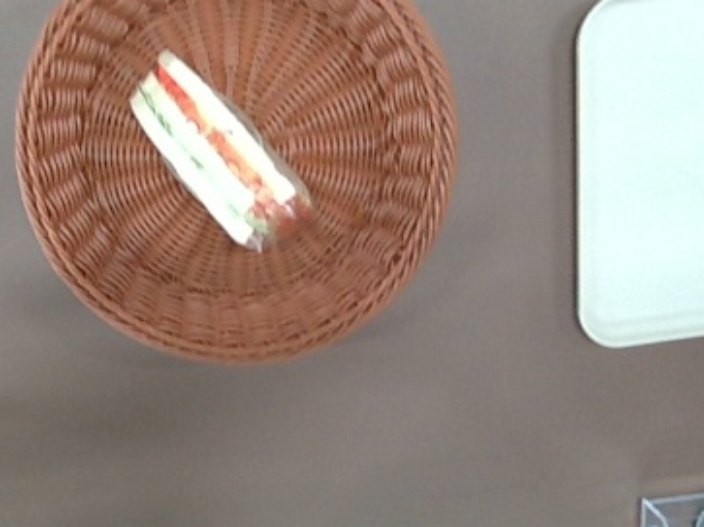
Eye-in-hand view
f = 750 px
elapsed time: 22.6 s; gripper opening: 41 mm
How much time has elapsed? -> The elapsed time is 22.6 s.
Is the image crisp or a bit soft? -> The image is a bit soft and lacks fine detail.
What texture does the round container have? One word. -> Woven
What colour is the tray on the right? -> The tray is a pale off-white.
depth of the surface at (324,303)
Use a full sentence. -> The camera sees the surface at (324,303) at a depth of 0.552 meters.
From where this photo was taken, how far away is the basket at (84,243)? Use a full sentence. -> The z-distance from the camera to the basket at (84,243) is 0.515 meters.
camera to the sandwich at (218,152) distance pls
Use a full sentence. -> The camera's distance to the sandwich at (218,152) comes out to 0.456 meters.
